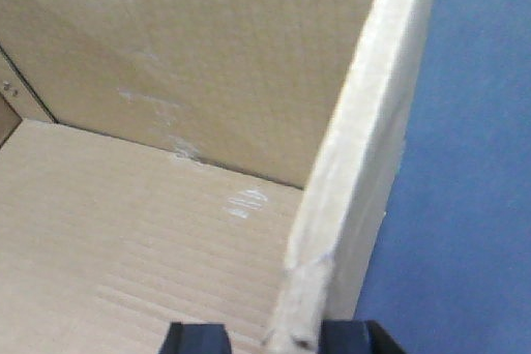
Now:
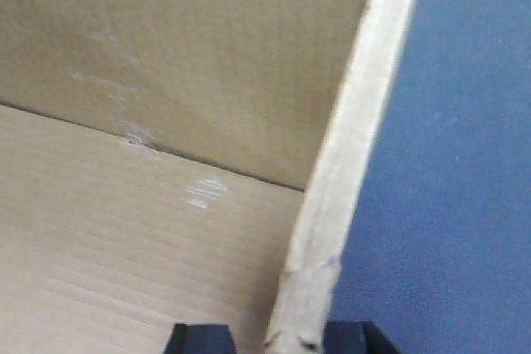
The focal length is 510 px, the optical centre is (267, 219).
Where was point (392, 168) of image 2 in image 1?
[433, 187]
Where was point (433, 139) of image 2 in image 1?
[475, 157]
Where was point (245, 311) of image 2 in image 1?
hidden
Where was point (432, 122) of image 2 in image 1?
[474, 141]
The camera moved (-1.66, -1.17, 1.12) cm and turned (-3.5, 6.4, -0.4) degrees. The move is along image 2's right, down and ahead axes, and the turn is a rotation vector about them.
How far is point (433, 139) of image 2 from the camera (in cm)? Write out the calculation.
Same point in image 1: (475, 157)
Lens distortion: small
With the camera's turn undone = (475, 157) rotated by (3.5, -6.4, 0.4) degrees = (413, 129)
Disparity in x = 413 − 433 = -20 px
Pixels from centre = 413 − 267 = 146 px
Depth = (focal length × move right − pixels from centre × move ahead) / disparity = (510 × (-1.66) − 146 × 1.12) / (-20) = (-846.6 − 163.52) / (-20) = -1010.12 / (-20) = 50.5 cm
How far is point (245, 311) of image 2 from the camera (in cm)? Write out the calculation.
Same point in image 1: hidden, so can't triangulate
Estimated depth ≈ 29.2 cm
